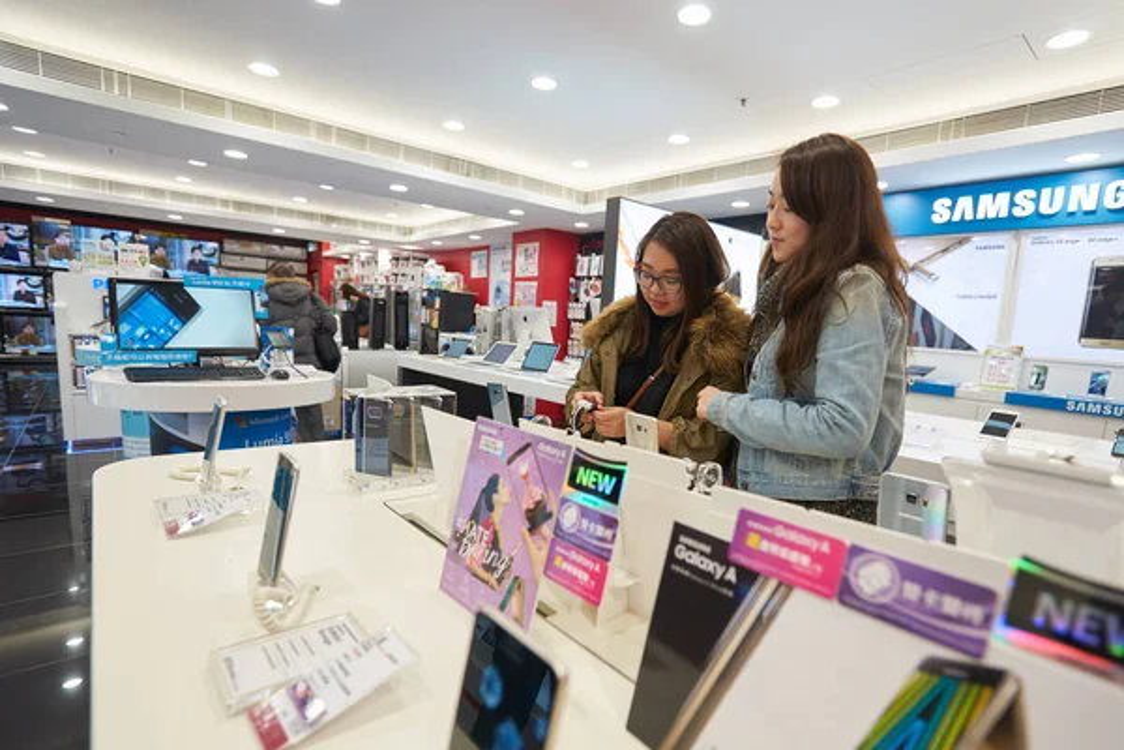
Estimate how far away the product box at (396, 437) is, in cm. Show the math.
Edges: (352, 412), (455, 412)
Physical size ≈ 27.8 cm
Apparent size = 455 − 352 = 103 px
Focal length ≈ 560 px
Depth = focal length × physical size ÷ apparent size = 560 × 27.8 ÷ 103 = 151.1 cm
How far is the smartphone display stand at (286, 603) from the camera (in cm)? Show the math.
Edges: (254, 592), (318, 592)
Physical size ≈ 10.0 cm
Apparent size = 318 − 254 = 64 px
Depth = focal length × physical size ÷ apparent size = 560 × 10.0 ÷ 64 = 87.5 cm
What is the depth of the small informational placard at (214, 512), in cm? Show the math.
Edges: (160, 520), (261, 497)
Physical size ≈ 23.2 cm
Apparent size = √((261 − 160)² + (520 − 497)²) = 104 px
Depth = focal length × physical size ÷ apparent size = 560 × 23.2 ÷ 104 = 124.9 cm
